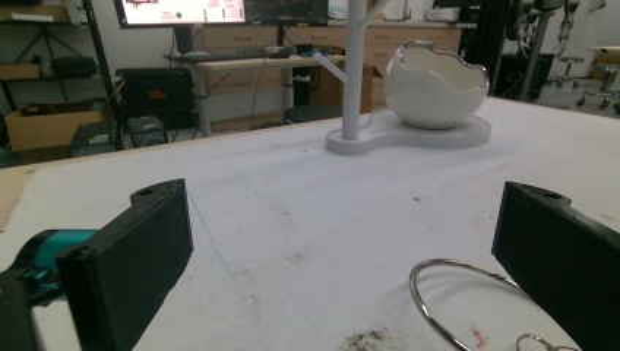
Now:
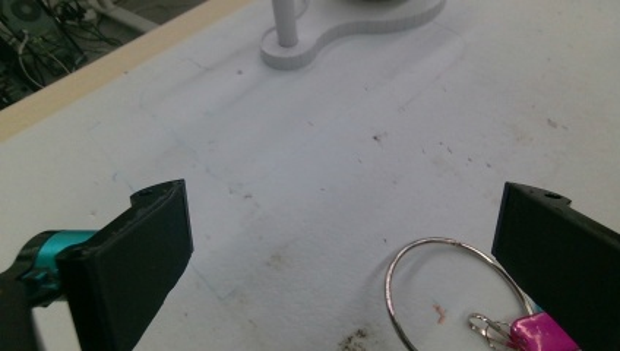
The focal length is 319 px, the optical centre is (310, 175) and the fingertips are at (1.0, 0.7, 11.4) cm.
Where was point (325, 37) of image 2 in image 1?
[381, 139]
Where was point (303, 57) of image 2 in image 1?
[359, 146]
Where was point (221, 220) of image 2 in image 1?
[255, 223]
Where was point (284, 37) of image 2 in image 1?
[347, 133]
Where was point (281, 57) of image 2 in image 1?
[341, 142]
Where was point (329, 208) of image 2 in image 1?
[361, 233]
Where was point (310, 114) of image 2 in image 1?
[358, 178]
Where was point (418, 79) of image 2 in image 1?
[462, 174]
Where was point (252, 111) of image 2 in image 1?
[307, 170]
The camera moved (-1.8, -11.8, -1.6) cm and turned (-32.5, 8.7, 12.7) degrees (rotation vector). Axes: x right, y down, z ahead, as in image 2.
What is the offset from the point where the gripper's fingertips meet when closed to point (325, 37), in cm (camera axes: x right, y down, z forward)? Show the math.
Same point in image 1: (381, 139)
Lens distortion: small
Without the rotation = (381, 139) rotated by (32.5, -8.7, -12.7) degrees = (307, -93)
Disparity in y = -93 - 37 = -130 px
Pixels from centre = -93 - 175 = -268 px
Depth = (focal length * move down - pixels from centre * move ahead) / disparity = (319 * (-11.8) - (-268) * (-1.6)) / (-130) = (-3764.2 - 428.8) / (-130) = -4193 / (-130) = 32.3 cm
Right of the camera ~ 1.5 cm
Down from the camera ~ -14.1 cm
From the fingertips = (right, down, depth) - fingertips = (1.5, -14.1, 32.3) - (1.0, 0.7, 11.4) = (0.5, -14.8, 20.9) cm
Is that point where the fingertips would close? no
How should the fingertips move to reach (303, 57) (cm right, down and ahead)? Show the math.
Same point in image 1: (359, 146)
Lens distortion: small
Without the rotation = (359, 146) rotated by (32.5, -8.7, -12.7) degrees = (282, -76)
Disparity in y = -76 - 57 = -133 px
Pixels from centre = -76 - 175 = -251 px
Depth = (focal length * move down - pixels from centre * move ahead) / disparity = (319 * (-11.8) - (-251) * (-1.6)) / (-133) = (-3764.2 - 401.6) / (-133) = -4165.8 / (-133) = 31.3 cm
Right of the camera = (x - centre x) * depth / focal length = (303 - 310) * 31.3 / 319 = -0.7 cm
Down from the camera = (y - centre y) * depth / focal length = (57 - 175) * 31.3 / 319 = -11.6 cm
From the fingertips = (right, down, depth) - fingertips = (-0.7, -11.6, 31.3) - (1.0, 0.7, 11.4) = (-1.7, -12.3, 19.9) cm
Is that point where the fingertips would close? no
